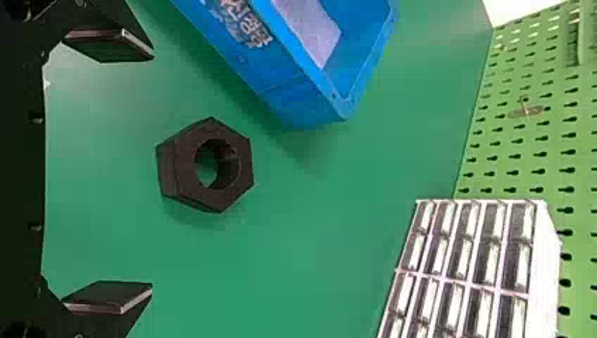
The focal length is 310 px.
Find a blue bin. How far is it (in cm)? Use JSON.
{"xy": [302, 45], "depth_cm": 31.5}
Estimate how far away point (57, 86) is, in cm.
26.0
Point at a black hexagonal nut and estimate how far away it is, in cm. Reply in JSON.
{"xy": [207, 133], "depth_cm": 29.9}
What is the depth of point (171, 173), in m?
0.286
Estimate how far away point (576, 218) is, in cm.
58.4
